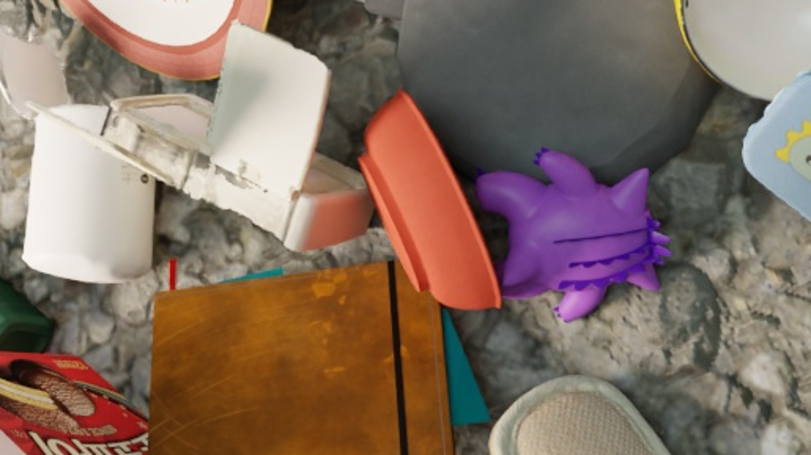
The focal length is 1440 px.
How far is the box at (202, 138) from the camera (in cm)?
77.5
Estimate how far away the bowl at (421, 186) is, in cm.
73.9
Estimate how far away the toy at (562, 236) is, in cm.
72.7
